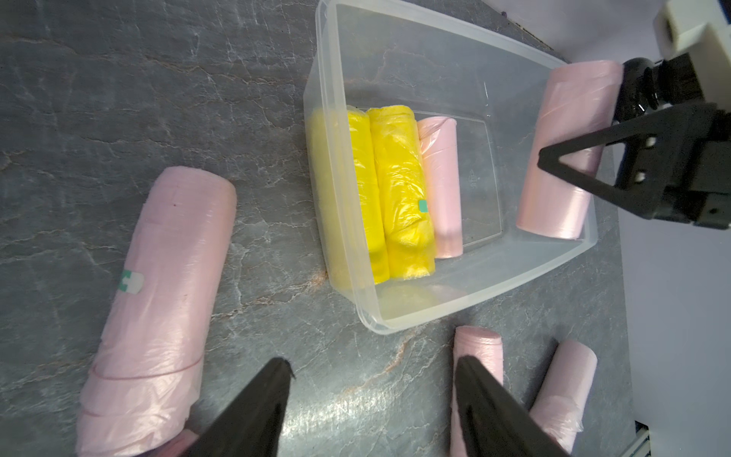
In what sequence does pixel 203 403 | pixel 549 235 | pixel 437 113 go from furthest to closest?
pixel 437 113 > pixel 549 235 > pixel 203 403

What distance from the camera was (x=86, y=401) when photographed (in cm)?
12.4

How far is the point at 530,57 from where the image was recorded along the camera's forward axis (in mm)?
253

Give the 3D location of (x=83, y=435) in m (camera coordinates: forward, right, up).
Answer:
(0.121, -0.134, -0.093)

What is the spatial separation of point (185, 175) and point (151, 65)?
95 mm

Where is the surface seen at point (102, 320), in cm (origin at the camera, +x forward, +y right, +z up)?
(15.8, -16.4, -5.5)

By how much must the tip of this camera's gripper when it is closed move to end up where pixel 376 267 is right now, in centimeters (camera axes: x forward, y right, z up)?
(10.7, 0.7, 1.9)

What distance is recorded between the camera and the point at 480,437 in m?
0.078

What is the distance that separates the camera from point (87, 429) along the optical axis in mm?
121

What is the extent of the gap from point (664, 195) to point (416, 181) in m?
0.159

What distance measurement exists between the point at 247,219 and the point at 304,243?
4.9 centimetres

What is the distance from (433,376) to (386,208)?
0.189m

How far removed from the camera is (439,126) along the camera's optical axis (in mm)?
244

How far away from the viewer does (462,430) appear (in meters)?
0.091

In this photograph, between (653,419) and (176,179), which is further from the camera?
(653,419)

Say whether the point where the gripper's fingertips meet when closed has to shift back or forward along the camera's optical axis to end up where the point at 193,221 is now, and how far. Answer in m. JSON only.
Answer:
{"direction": "forward", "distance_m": 0.052}

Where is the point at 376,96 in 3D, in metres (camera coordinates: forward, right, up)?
(0.271, 0.010, 0.128)

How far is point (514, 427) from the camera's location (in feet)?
0.203

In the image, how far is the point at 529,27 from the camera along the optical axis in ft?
1.477

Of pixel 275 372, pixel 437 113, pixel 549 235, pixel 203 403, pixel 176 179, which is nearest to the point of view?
pixel 275 372

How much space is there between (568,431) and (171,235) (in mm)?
466

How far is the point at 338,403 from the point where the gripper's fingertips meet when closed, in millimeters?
166

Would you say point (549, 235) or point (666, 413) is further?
point (666, 413)

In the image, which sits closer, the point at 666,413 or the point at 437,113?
the point at 437,113

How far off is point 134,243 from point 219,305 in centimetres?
7.0

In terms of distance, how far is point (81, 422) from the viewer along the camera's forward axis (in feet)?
0.403

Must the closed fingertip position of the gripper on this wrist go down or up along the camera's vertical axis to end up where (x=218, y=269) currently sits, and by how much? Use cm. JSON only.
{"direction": "up", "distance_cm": 2.5}
